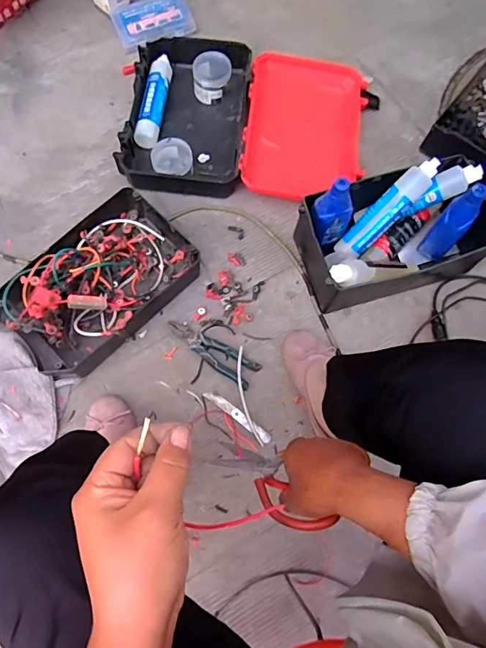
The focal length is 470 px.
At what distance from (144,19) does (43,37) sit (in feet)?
0.811

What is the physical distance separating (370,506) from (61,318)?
0.642 m

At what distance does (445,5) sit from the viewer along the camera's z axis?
1.197 m

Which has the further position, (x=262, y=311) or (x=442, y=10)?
(x=442, y=10)

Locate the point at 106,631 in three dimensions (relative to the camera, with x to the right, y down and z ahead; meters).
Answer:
(-0.075, 0.170, 0.242)

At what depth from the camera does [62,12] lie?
1.163 m

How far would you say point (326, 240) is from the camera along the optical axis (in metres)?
0.918

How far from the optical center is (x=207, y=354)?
877mm

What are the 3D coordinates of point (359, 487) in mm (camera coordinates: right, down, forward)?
(102, 144, 407)

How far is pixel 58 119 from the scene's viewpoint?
1.066 m

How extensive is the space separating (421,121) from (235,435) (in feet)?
2.678

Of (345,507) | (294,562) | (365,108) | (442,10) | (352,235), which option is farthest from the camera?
(442,10)

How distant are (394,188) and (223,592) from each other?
0.764 m

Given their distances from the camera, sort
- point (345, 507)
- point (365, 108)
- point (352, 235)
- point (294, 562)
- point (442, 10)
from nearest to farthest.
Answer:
1. point (345, 507)
2. point (294, 562)
3. point (352, 235)
4. point (365, 108)
5. point (442, 10)

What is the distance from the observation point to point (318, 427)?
0.810 meters

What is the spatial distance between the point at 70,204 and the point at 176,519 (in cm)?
87.9

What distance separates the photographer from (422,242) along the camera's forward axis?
0.962 m

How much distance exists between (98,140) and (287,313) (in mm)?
577

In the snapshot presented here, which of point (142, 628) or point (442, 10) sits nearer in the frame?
point (142, 628)

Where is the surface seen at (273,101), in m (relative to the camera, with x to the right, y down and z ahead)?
(0.064, -0.477, 1.050)

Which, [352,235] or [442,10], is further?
[442,10]

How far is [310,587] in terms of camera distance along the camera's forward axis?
0.750m

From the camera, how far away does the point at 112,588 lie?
0.246 meters
